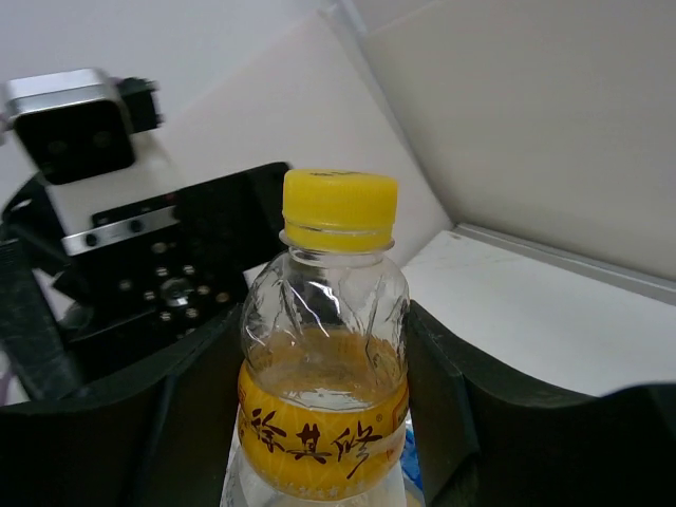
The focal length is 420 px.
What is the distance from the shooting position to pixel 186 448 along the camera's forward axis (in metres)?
0.087

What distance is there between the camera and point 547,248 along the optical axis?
789 millimetres

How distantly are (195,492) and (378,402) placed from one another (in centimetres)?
4.7

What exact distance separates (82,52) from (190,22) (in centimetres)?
17.8

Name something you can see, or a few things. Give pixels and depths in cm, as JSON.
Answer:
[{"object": "bottle", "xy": [322, 423], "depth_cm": 10.2}]

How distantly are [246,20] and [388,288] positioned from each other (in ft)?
2.562

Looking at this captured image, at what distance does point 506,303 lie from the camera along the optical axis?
73.3cm

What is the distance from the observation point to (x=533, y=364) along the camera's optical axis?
2.041 ft

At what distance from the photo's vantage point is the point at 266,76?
0.778 metres

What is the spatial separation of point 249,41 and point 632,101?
2.001 feet

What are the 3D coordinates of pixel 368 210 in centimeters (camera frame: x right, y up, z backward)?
(0.7, 1.2, -10.9)

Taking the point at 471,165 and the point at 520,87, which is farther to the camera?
the point at 471,165

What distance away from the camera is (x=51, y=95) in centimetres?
15.9

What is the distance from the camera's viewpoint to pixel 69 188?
180 mm

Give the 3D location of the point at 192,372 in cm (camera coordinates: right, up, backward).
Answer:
(-3.2, -2.5, -9.1)

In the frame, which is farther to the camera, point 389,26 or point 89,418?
point 389,26

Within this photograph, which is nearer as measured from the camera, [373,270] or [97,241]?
[373,270]

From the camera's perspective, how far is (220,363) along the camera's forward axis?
11.1 centimetres
